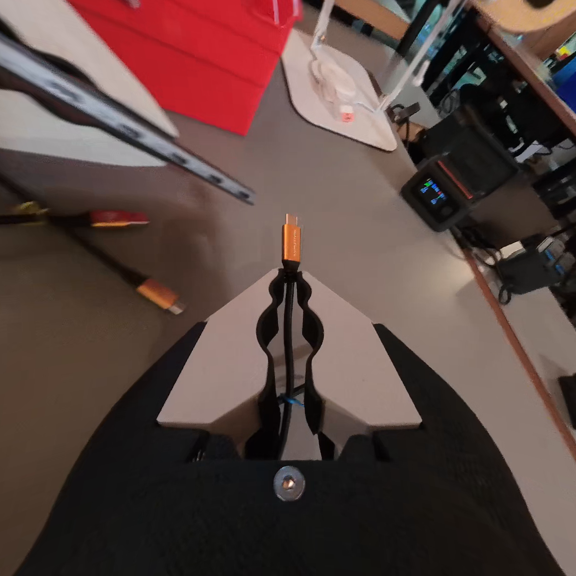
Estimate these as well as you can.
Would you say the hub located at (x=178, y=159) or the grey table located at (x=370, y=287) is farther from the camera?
grey table
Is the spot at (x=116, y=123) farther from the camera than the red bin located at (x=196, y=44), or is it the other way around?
red bin located at (x=196, y=44)
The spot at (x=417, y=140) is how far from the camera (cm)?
50.3
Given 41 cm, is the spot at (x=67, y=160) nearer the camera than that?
yep
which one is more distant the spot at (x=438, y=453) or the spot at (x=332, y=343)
spot at (x=332, y=343)
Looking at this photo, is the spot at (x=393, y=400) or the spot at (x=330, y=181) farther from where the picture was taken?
spot at (x=330, y=181)
